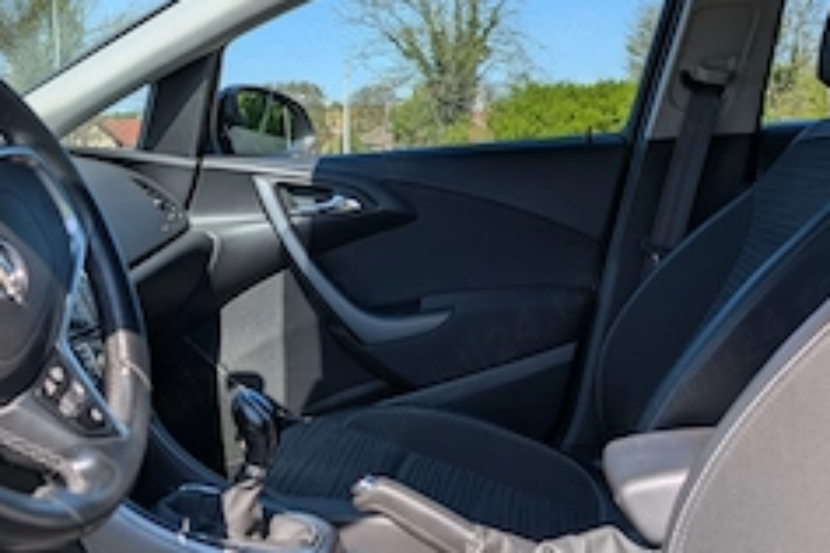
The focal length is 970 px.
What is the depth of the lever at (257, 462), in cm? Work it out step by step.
Endpoints: (257, 388), (257, 541)
Physical span ~ 15.9 cm
Span in pixels = 541 - 388 = 153 px
Depth = focal length * physical span / span in pixels = 970 * 15.9 / 153 = 100.8 cm
